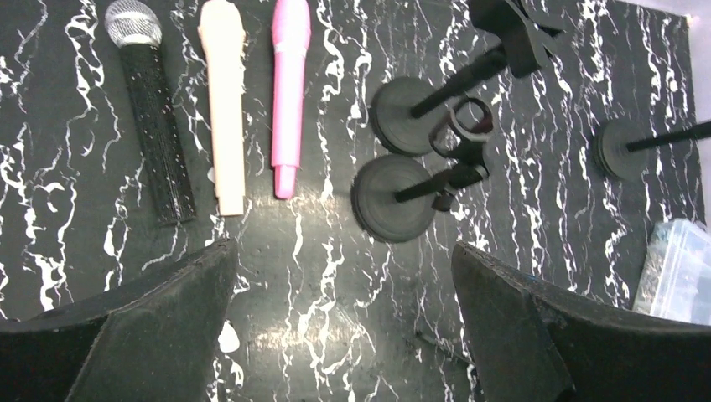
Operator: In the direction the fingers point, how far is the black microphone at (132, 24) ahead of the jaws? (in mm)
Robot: 281
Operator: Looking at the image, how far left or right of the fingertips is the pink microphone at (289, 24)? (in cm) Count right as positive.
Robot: -6.5
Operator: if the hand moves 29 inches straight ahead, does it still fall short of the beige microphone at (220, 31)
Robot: no
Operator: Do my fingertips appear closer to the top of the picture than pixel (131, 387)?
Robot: yes
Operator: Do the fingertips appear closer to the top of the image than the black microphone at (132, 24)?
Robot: no
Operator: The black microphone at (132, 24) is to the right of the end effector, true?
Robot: no
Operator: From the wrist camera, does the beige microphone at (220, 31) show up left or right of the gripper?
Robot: left
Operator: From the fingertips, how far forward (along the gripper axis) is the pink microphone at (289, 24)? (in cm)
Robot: 33.9
